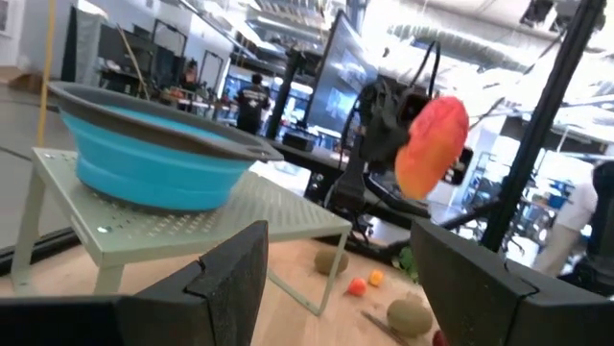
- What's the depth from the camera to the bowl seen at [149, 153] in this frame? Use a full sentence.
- The camera sees the bowl seen at [149, 153] at a depth of 232 millimeters.
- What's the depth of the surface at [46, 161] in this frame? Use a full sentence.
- The camera sees the surface at [46, 161] at a depth of 301 millimeters.
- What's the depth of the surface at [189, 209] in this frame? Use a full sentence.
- The camera sees the surface at [189, 209] at a depth of 278 millimeters.
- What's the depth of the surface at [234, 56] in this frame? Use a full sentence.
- The camera sees the surface at [234, 56] at a depth of 5607 millimeters.
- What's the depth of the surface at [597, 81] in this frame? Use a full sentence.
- The camera sees the surface at [597, 81] at a depth of 4053 millimeters.
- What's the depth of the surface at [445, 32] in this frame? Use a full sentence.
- The camera sees the surface at [445, 32] at a depth of 4324 millimeters.
